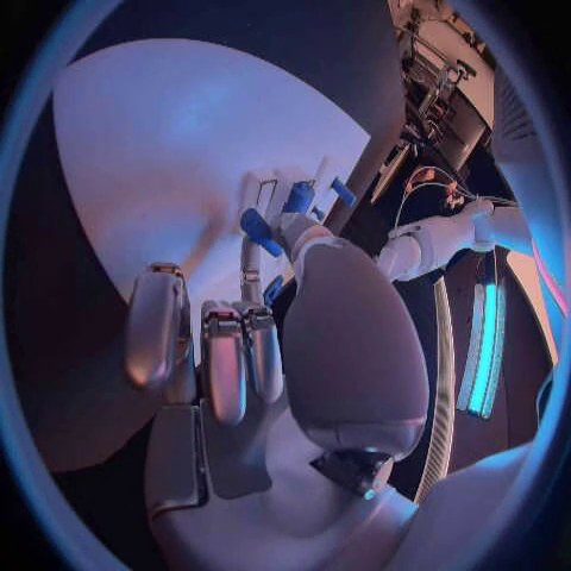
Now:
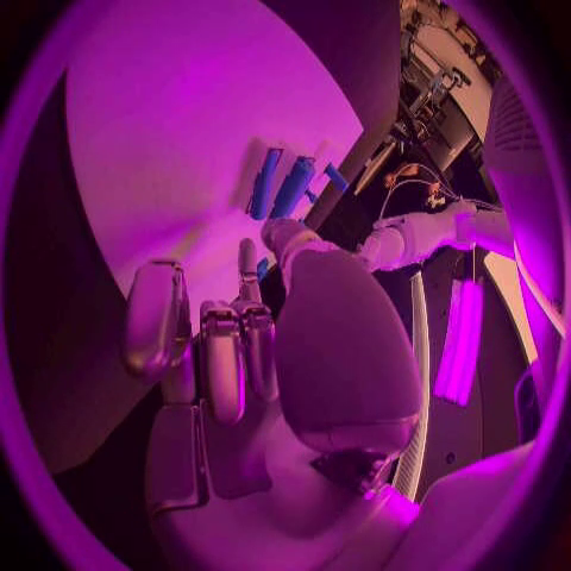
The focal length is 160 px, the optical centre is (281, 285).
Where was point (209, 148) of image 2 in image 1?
[203, 190]
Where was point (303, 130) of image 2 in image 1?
[300, 153]
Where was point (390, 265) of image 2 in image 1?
[408, 275]
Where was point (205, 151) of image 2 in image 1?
[198, 194]
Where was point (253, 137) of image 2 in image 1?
[246, 171]
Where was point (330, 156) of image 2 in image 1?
[335, 171]
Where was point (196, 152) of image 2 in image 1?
[191, 197]
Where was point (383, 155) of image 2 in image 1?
[397, 159]
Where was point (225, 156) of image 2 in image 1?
[220, 194]
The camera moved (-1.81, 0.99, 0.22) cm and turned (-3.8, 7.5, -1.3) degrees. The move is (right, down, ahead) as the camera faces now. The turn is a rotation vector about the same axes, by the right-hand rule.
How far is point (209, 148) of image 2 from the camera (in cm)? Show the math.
In image 1: (203, 190)
Lens distortion: too large to triangulate
Depth: about 7.8 cm
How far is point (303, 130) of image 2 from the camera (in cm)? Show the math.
In image 1: (300, 153)
Lens distortion: too large to triangulate
Depth: about 12.7 cm
